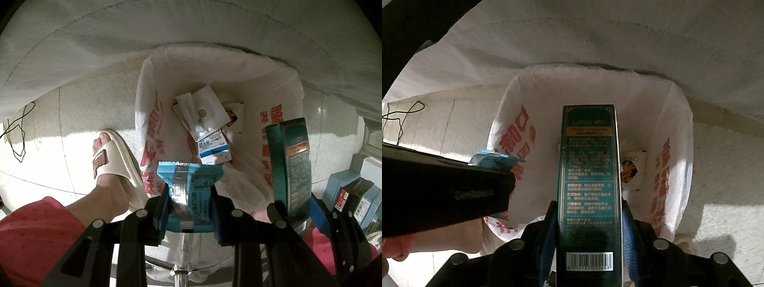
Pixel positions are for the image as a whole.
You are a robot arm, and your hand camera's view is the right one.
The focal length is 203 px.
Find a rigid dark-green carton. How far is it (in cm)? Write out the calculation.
Location: (588, 196)
Endpoints: (556, 200), (621, 199)
Size in pixels = √((621 − 556)² + (200 − 199)²) = 65 px
Actual size ≈ 3.5 cm
Depth = focal length × actual size ÷ size in pixels = 203 × 3.5 ÷ 65 = 10.9 cm
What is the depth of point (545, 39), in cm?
14.6
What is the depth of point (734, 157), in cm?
38.4
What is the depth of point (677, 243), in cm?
35.3
